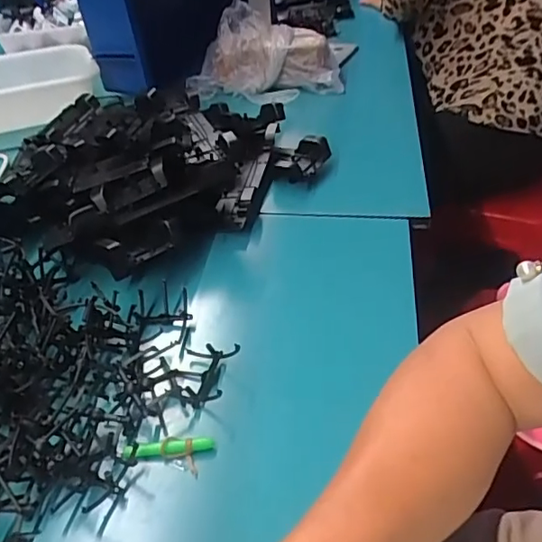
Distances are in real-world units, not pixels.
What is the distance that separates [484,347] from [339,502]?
145 mm

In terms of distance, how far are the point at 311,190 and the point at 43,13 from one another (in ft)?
2.325

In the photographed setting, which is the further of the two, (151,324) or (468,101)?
(468,101)

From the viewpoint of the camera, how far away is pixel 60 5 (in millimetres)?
1043

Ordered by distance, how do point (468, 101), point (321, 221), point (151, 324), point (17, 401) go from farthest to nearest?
point (468, 101) → point (321, 221) → point (151, 324) → point (17, 401)

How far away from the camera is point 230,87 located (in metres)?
0.885

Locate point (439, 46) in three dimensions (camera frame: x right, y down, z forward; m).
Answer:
(0.346, -0.461, 1.145)

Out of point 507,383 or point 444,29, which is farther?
point 444,29

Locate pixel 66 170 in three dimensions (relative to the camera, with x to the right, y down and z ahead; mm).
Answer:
(-214, -105, 579)

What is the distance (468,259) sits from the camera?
113.1 cm

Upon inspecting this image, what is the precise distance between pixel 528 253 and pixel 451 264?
16.9 centimetres

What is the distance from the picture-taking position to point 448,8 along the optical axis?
1125 millimetres

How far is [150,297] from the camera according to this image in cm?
55.4

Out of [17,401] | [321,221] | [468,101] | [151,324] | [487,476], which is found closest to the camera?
[487,476]

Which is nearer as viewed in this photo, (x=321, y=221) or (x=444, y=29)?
(x=321, y=221)

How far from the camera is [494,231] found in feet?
3.710

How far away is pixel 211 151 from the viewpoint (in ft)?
2.130

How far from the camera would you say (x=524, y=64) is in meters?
1.024

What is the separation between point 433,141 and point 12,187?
2.507 ft

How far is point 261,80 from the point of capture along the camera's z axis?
866 millimetres

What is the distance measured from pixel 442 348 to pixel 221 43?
0.646m

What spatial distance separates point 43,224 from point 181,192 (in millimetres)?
142

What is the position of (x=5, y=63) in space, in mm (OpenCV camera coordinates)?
(-385, -301, 799)
